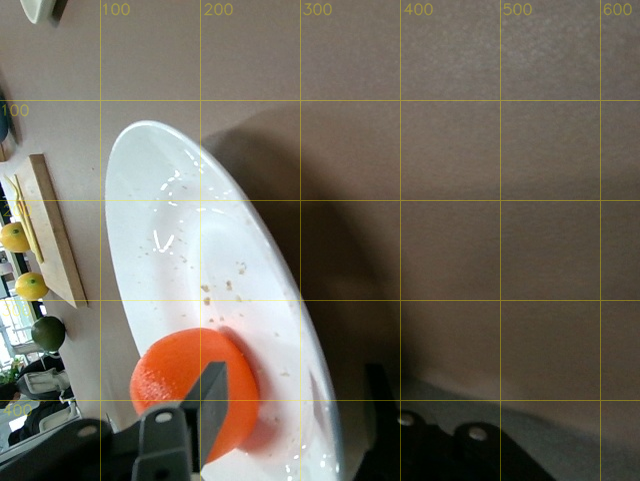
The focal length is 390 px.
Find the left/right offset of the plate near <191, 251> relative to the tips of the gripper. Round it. Left by 7 centimetres
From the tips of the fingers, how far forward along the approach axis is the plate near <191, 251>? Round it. 8 centimetres
